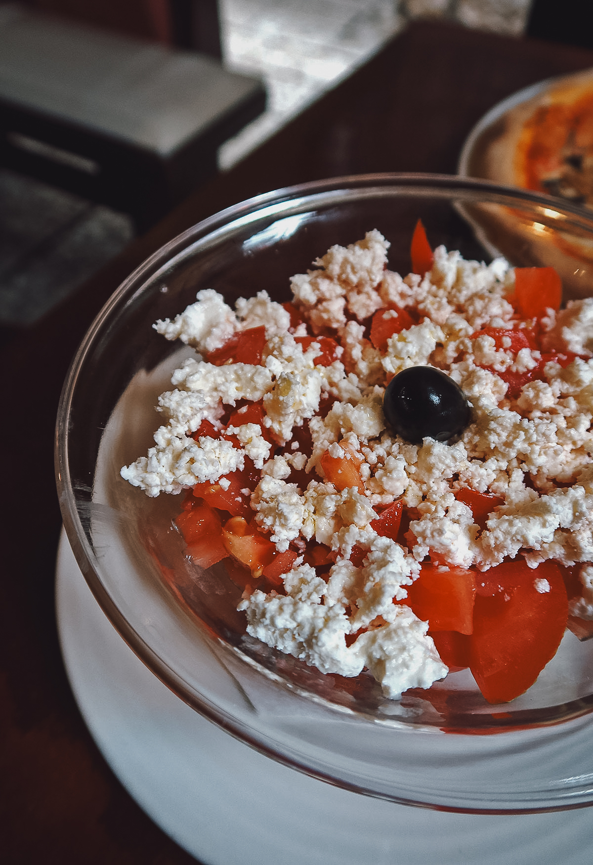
### How wide must the gripper open to fit around the black olive?
0.020 meters

### camera to the black olive distance pls
1. 0.110 meters 2. 0.221 meters
2.

### Based on this photo, what's the distance between the diced red tomato at (516,627) and the black olive at (425,405)?
1. 0.059 meters 2. 0.113 meters
1.

